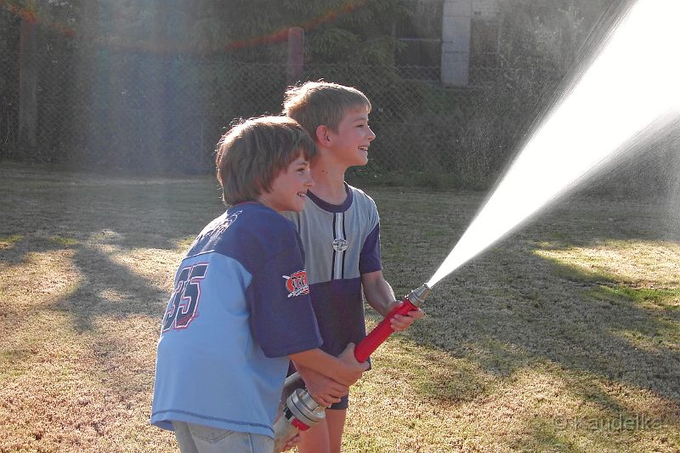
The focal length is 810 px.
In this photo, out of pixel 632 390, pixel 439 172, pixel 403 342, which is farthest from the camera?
pixel 439 172

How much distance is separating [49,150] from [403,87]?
184 inches

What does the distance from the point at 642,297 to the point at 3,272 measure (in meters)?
4.02

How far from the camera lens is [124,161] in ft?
35.1

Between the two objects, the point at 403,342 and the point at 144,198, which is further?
the point at 144,198

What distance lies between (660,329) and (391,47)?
9.10m

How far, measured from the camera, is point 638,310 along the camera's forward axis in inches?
187

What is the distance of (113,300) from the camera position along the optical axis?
4.69 m

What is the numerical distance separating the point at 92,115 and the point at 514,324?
305 inches

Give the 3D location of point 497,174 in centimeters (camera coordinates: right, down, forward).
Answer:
(194, -64, 1005)

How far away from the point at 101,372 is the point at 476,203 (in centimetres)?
591

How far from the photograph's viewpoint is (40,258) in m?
5.55

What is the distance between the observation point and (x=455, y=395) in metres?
3.49

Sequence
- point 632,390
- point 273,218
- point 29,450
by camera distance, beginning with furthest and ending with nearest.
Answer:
point 632,390
point 29,450
point 273,218

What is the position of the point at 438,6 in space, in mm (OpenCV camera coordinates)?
(1911, -4285, 15852)

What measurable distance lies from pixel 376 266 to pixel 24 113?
889 centimetres

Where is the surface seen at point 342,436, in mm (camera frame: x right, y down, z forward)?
(11, 804, 3117)

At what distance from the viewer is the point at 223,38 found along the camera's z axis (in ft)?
36.7

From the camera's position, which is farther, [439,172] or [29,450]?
[439,172]

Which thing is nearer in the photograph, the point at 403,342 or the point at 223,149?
the point at 223,149

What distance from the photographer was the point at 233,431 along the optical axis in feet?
6.36

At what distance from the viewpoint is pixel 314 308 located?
8.54ft

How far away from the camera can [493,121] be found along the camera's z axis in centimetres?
1002
